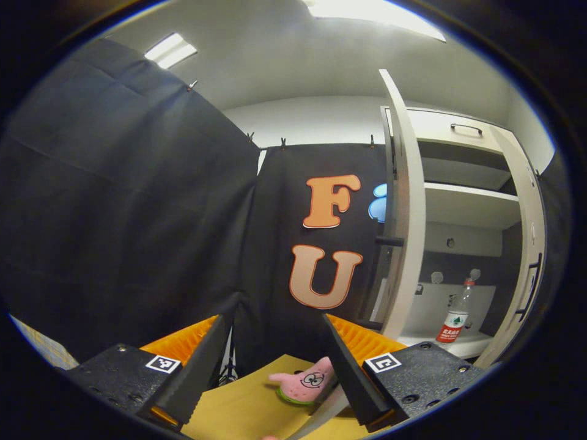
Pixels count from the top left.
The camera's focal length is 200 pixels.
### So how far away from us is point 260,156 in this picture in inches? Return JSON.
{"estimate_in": 46.5}

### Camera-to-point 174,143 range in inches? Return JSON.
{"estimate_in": 21.5}

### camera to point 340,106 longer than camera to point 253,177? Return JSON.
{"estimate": true}

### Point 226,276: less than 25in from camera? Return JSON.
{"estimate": false}

